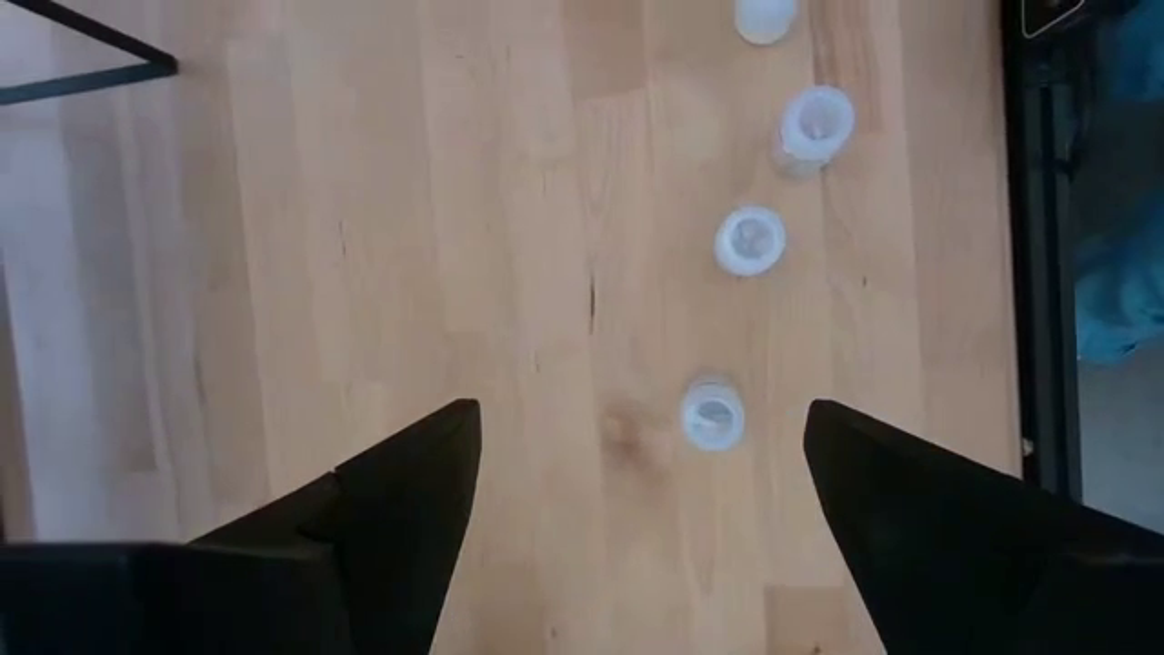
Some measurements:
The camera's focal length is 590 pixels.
width of the white cap seen at 750,237 (inches): 1.3
width of the vial seen at 819,124 (inches): 1.3
